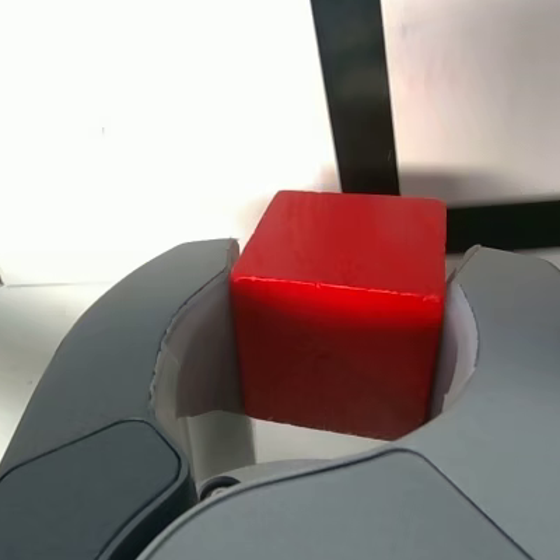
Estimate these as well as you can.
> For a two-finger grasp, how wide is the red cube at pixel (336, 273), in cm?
approx. 3.9cm
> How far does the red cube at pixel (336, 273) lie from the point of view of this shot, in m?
approx. 0.103m
